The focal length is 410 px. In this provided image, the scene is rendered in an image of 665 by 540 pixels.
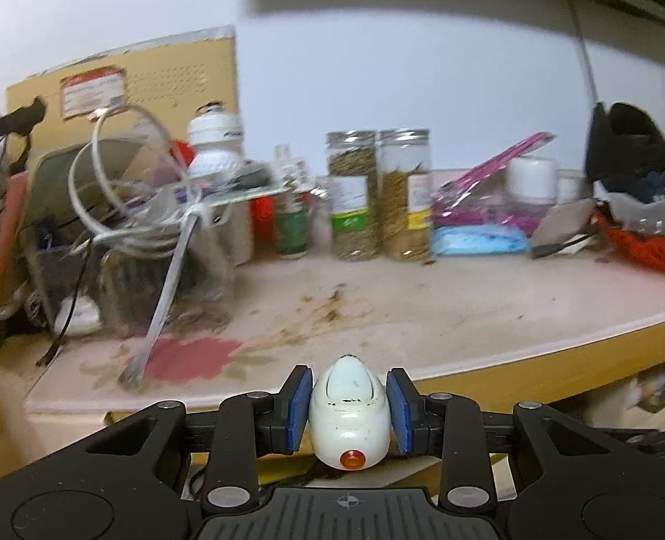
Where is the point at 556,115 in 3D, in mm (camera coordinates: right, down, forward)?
(401, -284, 617)

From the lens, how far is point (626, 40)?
1.890ft

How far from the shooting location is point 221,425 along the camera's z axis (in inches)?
3.38

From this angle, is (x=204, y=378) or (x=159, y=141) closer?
(x=204, y=378)

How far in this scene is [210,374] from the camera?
25.5cm

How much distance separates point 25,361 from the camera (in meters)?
0.275

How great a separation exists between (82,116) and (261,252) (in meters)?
0.340

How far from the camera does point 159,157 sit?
442 millimetres

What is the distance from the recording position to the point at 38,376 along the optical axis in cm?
25.1

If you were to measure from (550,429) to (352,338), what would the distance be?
0.215 m

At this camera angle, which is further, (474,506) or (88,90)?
(88,90)

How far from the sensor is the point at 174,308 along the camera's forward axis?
323 millimetres

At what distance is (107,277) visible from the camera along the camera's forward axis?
28.8cm

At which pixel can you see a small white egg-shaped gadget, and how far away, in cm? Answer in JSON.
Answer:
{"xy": [347, 419], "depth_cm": 12.2}

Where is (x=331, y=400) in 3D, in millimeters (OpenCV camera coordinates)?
(-1, 43, 129)

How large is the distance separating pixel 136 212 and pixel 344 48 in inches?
15.39

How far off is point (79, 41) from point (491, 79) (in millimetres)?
674

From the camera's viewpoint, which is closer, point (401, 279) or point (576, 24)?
point (401, 279)
